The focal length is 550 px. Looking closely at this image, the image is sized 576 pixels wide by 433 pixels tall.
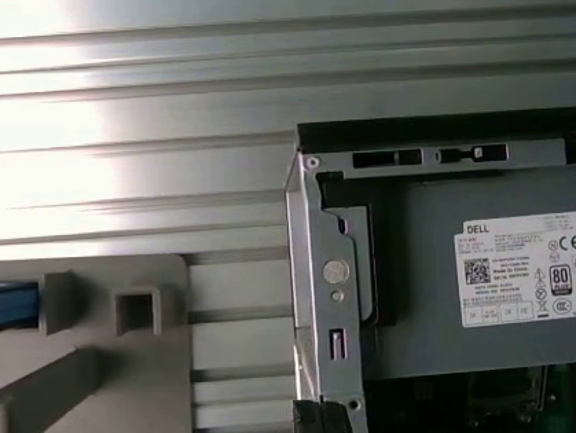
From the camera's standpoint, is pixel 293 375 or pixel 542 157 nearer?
pixel 542 157

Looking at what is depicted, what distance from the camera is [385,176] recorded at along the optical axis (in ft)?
0.69

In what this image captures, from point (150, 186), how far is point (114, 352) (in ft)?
0.38

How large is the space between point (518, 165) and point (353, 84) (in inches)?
7.48

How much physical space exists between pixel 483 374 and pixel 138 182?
0.26 metres

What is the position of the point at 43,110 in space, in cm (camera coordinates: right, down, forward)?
(-17.0, -7.4, 37.5)

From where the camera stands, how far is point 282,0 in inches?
15.09

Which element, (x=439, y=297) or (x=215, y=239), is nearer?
(x=439, y=297)

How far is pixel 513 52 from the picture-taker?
387 millimetres

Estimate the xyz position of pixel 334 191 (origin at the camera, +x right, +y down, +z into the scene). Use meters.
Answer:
(0.018, -0.009, 0.207)

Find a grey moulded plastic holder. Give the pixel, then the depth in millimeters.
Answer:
[95,393], 362 millimeters

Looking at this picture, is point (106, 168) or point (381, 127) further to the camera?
point (106, 168)

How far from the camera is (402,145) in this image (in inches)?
8.28

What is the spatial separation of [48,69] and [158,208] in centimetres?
12.4

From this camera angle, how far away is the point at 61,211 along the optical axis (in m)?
0.37

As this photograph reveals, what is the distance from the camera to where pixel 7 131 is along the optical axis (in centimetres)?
37.4

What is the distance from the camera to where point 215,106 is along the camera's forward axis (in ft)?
1.24

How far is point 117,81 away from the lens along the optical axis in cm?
37.8
